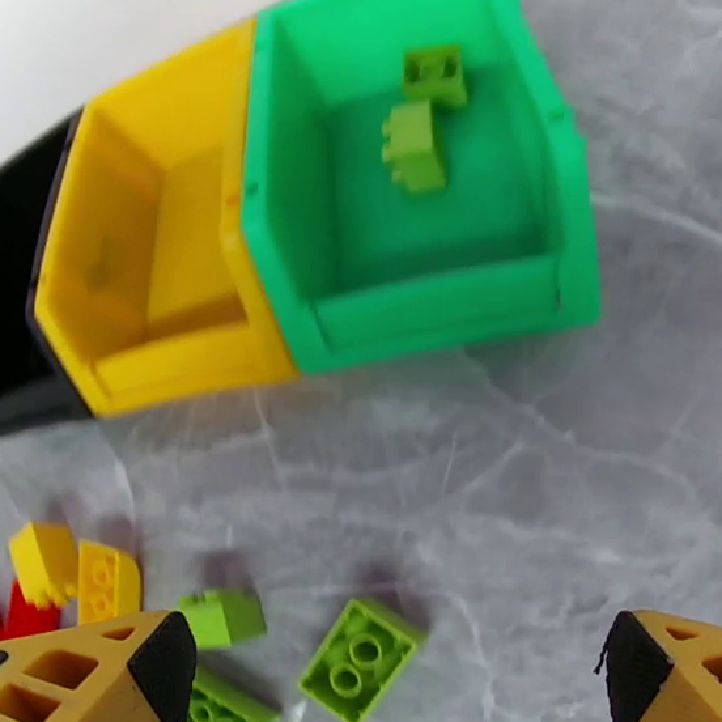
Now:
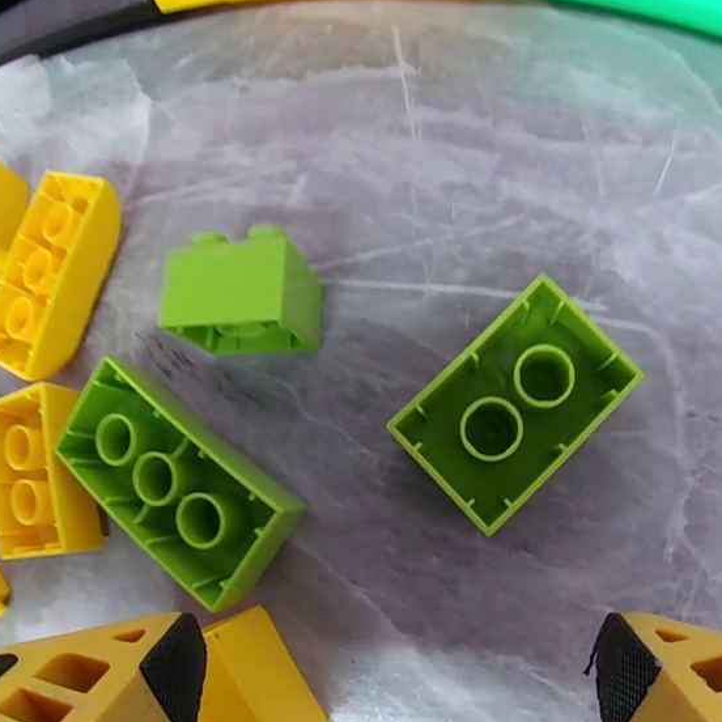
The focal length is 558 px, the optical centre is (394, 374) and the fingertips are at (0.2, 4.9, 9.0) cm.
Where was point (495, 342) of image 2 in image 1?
[338, 635]
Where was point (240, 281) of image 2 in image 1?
[207, 626]
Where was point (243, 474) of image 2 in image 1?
[240, 709]
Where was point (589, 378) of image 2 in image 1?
[389, 650]
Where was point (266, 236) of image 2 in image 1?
[212, 599]
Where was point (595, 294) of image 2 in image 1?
[408, 576]
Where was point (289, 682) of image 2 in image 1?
out of view
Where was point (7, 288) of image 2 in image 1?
[85, 612]
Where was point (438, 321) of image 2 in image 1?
[323, 610]
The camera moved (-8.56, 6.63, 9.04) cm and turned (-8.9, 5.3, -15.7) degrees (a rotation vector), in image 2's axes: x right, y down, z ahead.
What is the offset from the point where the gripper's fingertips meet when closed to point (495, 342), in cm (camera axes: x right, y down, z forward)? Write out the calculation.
Same point in image 1: (338, 635)
Lens distortion: too large to triangulate
Depth by eye ≈ 12.1 cm
Right of the camera = (x - centre x) * depth / focal length = (495 - 394) * 12.1 / 558 = 2.2 cm
Down from the camera = (y - centre y) * depth / focal length = (342 - 374) * 12.1 / 558 = -0.7 cm
From the fingertips = (right, down, depth) - fingertips = (2.2, -0.7, 12.1) - (0.2, 4.9, 9.0) = (2.0, -5.6, 3.1) cm
Between the fingers? no
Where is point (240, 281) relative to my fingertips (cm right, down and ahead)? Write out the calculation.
Same point in image 1: (207, 626)
Lens distortion: too large to triangulate
Depth by eye ≈ 11.8 cm
Right of the camera = (x - centre x) * depth / focal length = (240 - 394) * 11.8 / 558 = -3.3 cm
Down from the camera = (y - centre y) * depth / focal length = (281 - 374) * 11.8 / 558 = -2.0 cm
From the fingertips = (right, down, depth) - fingertips = (-3.3, -2.0, 11.8) - (0.2, 4.9, 9.0) = (-3.5, -6.9, 2.8) cm
Between the fingers? no
